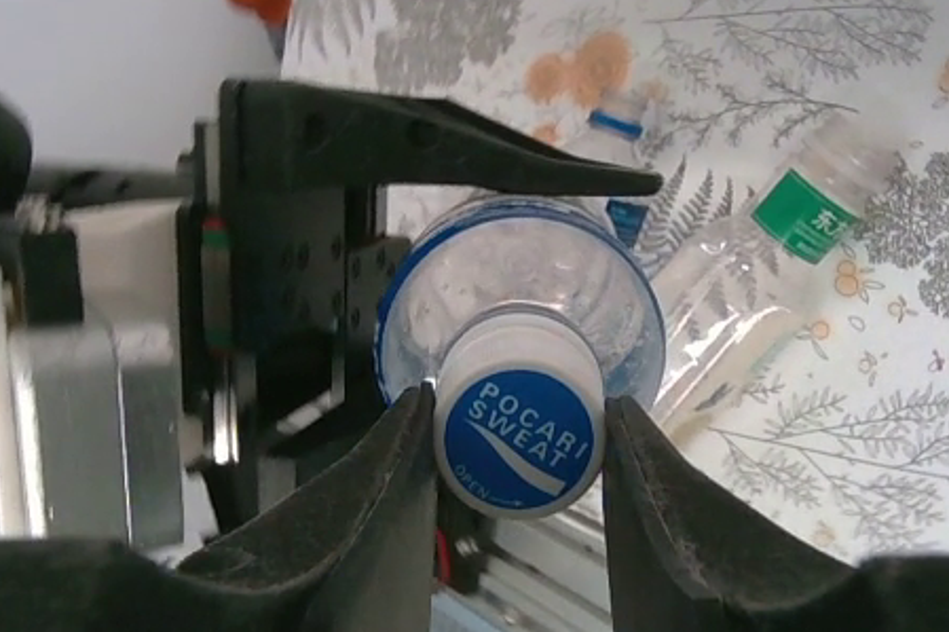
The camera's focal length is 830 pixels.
Q: The green label at <795, 212> or the cap at <518, 432>: which is farther from the fingertips of the gripper?
[A] the cap [B] the green label
A: B
Q: In this wrist camera shot, should the bottle at <734, 290> be moved to the right or to the left to line up with the gripper?
[A] left [B] right
A: A
Q: With respect to the camera, is the cap at <518, 432> moved farther or closer when it's brought to the bottle at <734, 290>?
[A] farther [B] closer
A: A
Q: If the robot picked up the cap at <518, 432> and carried it over to the bottle at <734, 290>, would it move up or down in the image?
[A] down [B] up
A: B
